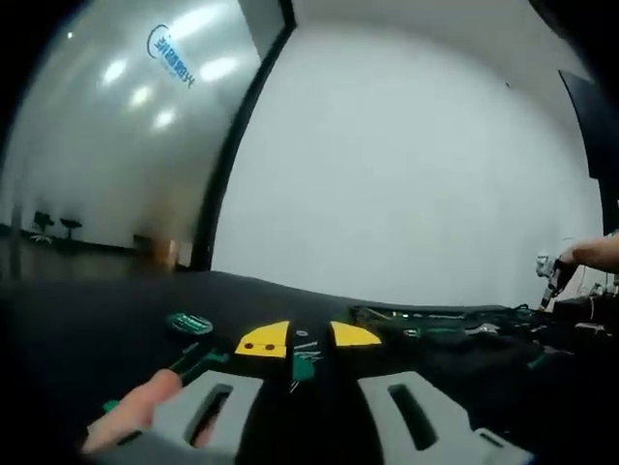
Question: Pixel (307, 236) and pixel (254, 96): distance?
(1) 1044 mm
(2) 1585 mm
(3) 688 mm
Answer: (3) 688 mm

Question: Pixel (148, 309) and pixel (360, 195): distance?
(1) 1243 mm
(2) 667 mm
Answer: (2) 667 mm

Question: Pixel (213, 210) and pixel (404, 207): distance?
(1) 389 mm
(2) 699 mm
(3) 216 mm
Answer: (2) 699 mm

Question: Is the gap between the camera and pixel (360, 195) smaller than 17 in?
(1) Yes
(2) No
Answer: (2) No

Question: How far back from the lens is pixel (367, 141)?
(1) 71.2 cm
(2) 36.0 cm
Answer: (1) 71.2 cm

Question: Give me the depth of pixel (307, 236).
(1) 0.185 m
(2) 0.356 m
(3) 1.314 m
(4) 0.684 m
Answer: (4) 0.684 m

